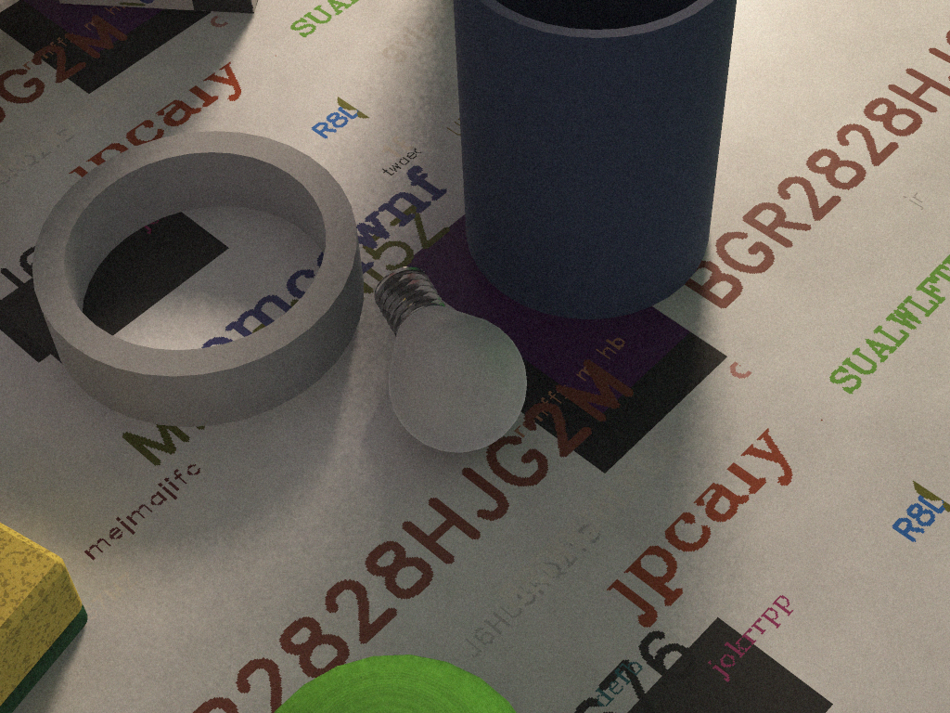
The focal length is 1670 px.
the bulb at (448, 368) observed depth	0.439 m
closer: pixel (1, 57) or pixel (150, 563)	pixel (150, 563)
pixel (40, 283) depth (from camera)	0.477 m
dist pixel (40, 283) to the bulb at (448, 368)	0.126 m
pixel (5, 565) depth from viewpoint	0.414 m
